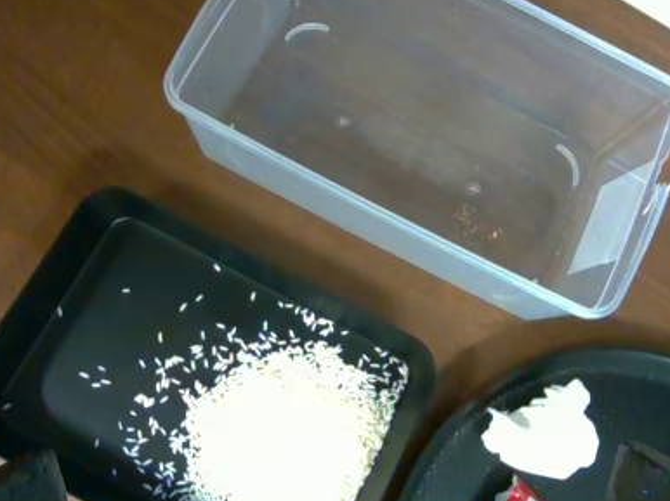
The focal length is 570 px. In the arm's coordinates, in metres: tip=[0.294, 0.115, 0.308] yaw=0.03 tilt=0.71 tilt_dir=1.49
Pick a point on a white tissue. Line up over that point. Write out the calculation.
White tissue: at (542, 437)
Going straight down, the gripper lands at: (296, 432)
Gap right in the image ≈ 0.165 m
Gap up in the image ≈ -0.001 m
Image right, in the arm's axes = (cos(yaw), sin(yaw)) = (cos(0.03), sin(0.03)) = (1.000, 0.030)
Image up, in the arm's axes = (-sin(yaw), cos(yaw)) = (-0.030, 1.000)
Move = gap right × image right + gap up × image up = 0.165 × (1.000, 0.030) + (-0.001) × (-0.030, 1.000) = (0.165, 0.004) m
New position = tip + move = (0.294, 0.115) + (0.165, 0.004) = (0.459, 0.119) m
Length of the move = √(0.165² + 0.004²) = 0.165 m
Lined up to begin with (within 0.02 m)? 0.165 ≥ 0.02, so no
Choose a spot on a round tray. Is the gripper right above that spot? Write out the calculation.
Round tray: at (665, 404)
Going straight down, the gripper lands at: (296, 432)
Gap right in the image ≈ 0.283 m
Gap up in the image ≈ 0.023 m
Image right, in the arm's axes = (cos(yaw), sin(yaw)) = (cos(0.03), sin(0.03)) = (1.000, 0.030)
Image up, in the arm's axes = (-sin(yaw), cos(yaw)) = (-0.030, 1.000)
Move = gap right × image right + gap up × image up = 0.283 × (1.000, 0.030) + 0.023 × (-0.030, 1.000) = (0.282, 0.031) m
New position = tip + move = (0.294, 0.115) + (0.282, 0.031) = (0.576, 0.146) m
Length of the move = √(0.282² + 0.031²) = 0.284 m
Lined up (within 0.02 m)? 0.284 ≥ 0.02, so no
